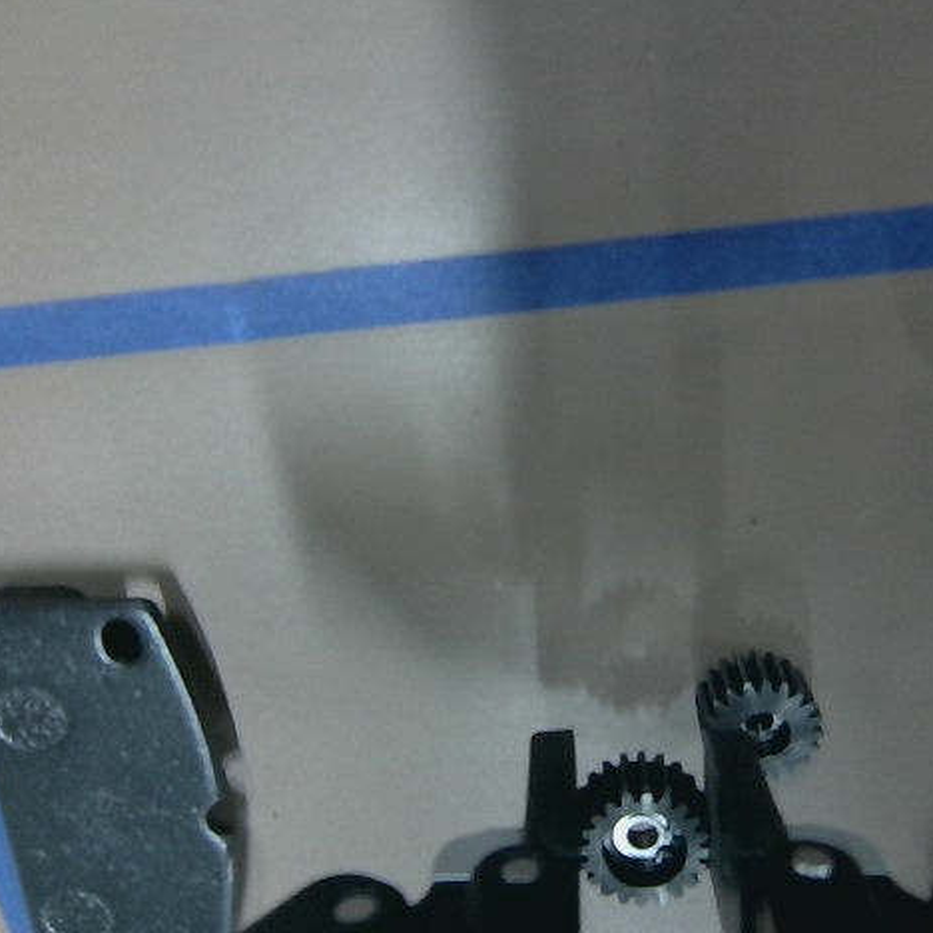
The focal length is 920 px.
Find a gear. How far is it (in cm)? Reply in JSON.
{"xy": [644, 848], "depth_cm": 13.7}
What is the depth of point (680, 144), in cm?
14.2
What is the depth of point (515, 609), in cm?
16.9
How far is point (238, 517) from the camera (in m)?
0.16
